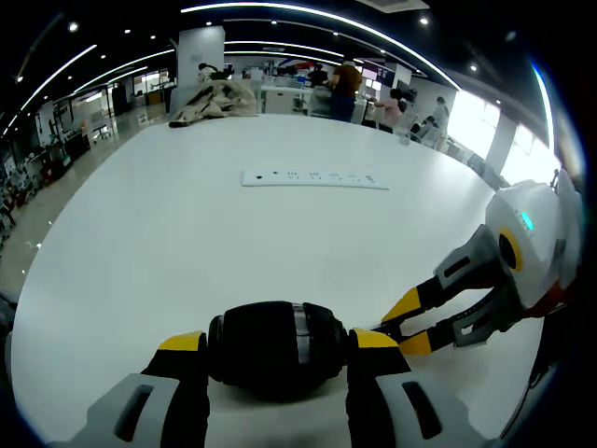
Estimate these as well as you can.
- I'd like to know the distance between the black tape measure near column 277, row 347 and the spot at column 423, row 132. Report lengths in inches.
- They're about 143.3 inches apart.
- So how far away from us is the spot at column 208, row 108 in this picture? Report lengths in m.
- Its depth is about 0.630 metres.
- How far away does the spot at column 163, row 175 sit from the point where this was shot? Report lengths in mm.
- Maybe 325 millimetres.
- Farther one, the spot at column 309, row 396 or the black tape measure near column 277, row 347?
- Looks like the spot at column 309, row 396.
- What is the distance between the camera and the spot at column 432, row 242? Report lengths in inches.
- 10.5 inches or so.
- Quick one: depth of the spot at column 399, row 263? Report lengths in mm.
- The depth is 228 millimetres.
